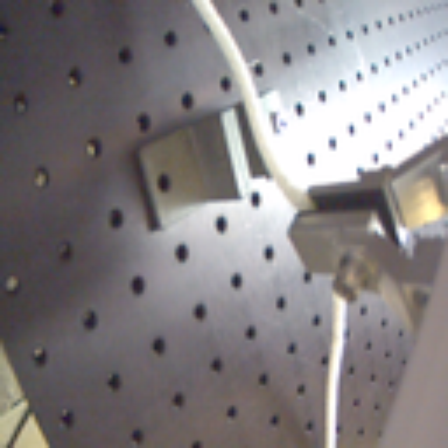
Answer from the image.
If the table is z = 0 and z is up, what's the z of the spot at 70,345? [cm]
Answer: Around 0.0 cm
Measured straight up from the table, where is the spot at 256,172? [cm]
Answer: Around 1.6 cm
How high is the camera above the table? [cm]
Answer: Around 15.4 cm
